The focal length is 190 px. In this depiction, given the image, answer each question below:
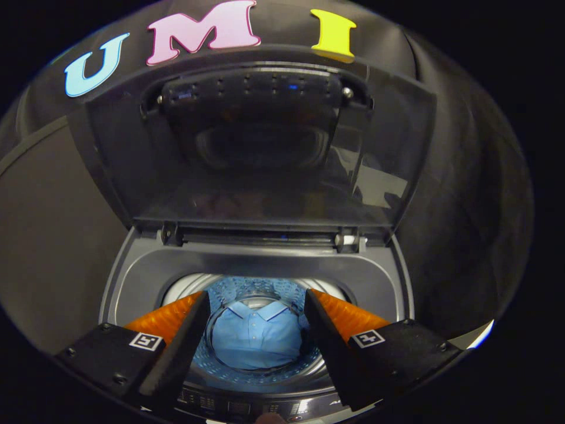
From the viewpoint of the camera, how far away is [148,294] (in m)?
0.195

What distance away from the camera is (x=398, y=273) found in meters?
0.210

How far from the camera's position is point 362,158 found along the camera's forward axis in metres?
0.175

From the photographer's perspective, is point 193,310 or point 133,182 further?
point 133,182

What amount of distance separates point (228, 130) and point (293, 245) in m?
0.161

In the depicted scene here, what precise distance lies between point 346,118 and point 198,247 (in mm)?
228

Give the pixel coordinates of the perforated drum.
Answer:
[259, 376]

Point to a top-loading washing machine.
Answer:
(253,277)

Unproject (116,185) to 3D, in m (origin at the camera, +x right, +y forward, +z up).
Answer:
(-0.216, 0.182, 0.044)

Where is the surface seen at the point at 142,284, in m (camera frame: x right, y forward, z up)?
(-0.184, 0.191, -0.112)

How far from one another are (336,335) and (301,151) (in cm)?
16.6

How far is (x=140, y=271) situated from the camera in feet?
0.632

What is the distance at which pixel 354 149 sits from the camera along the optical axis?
0.553 feet

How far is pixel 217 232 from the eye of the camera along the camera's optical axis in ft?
0.763

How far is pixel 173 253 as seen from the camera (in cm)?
21.4

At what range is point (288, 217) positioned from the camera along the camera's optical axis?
0.226 m

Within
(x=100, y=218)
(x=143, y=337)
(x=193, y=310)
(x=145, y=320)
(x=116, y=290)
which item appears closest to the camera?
(x=143, y=337)

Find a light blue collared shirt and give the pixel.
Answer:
[256, 338]

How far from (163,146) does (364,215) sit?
0.796 ft

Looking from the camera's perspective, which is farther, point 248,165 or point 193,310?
point 248,165
